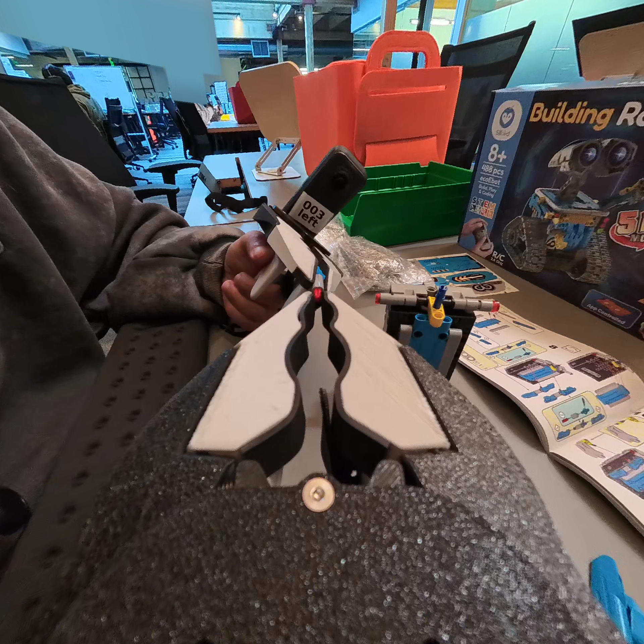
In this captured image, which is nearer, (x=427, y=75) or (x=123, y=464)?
(x=123, y=464)

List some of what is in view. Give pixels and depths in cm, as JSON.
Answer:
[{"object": "open instruction booklet", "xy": [557, 394], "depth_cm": 22.9}]

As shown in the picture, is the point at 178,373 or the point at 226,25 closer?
the point at 178,373

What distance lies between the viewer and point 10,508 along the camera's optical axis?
182 millimetres

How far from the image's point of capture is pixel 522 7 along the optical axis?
3.530 m

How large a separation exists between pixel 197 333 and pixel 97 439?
0.130 metres

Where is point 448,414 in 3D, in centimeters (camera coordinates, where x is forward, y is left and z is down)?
(7.1, -3.3, 2.4)

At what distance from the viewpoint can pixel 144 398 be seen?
0.769 feet

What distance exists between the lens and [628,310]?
1.008 feet

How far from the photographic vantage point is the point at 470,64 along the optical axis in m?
1.063

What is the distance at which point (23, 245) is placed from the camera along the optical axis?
0.780 feet

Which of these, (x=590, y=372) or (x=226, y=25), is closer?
(x=590, y=372)

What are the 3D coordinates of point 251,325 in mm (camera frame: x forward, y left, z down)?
(267, 69, 4)

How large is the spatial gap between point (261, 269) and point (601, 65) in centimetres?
220.8

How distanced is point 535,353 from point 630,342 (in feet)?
0.433

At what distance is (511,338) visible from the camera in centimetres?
30.2

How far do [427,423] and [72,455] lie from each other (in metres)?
0.254

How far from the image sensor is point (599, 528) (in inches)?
6.84
